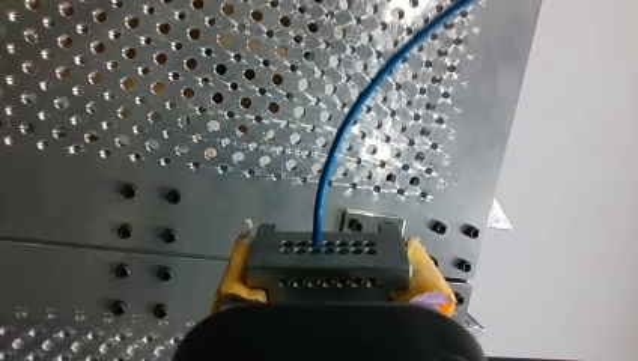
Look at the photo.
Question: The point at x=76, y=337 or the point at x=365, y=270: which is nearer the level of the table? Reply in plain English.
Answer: It's the point at x=76, y=337.

